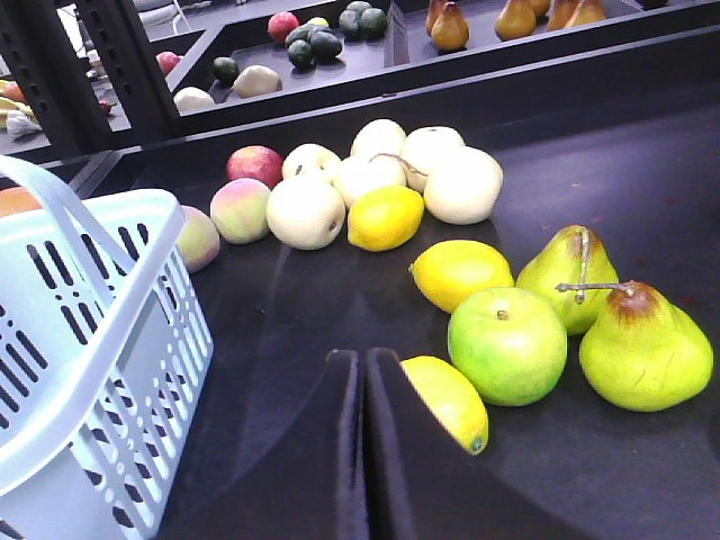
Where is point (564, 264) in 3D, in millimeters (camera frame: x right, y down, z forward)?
(150, 8, 405)

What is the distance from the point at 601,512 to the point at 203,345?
320mm

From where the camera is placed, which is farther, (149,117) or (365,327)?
(149,117)

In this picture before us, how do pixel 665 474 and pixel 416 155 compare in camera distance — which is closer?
pixel 665 474

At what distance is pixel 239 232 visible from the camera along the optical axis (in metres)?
0.643

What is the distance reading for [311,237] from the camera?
59.2 centimetres

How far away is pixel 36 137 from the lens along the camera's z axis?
1.236 m

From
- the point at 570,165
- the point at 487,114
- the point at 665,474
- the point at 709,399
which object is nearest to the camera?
the point at 665,474

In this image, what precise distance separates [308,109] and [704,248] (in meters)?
0.598

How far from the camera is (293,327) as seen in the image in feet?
1.702

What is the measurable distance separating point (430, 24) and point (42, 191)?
1.052 meters

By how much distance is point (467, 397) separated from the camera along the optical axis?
1.157 feet

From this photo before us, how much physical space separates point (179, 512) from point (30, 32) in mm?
711

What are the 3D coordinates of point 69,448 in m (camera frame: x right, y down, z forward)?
(-0.143, 0.096, 0.278)

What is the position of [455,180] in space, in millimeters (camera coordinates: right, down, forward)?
(99, -74, 563)

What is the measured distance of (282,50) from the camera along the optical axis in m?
1.425

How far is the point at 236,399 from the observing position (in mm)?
458

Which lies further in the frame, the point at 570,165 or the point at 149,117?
the point at 149,117

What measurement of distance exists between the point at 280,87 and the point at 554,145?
21.79 inches

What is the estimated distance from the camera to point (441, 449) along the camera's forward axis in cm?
7.9

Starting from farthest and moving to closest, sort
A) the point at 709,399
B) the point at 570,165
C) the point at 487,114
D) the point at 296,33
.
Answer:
the point at 296,33 > the point at 487,114 > the point at 570,165 > the point at 709,399

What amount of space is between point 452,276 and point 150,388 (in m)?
0.241

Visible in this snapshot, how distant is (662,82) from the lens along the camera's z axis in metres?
0.765
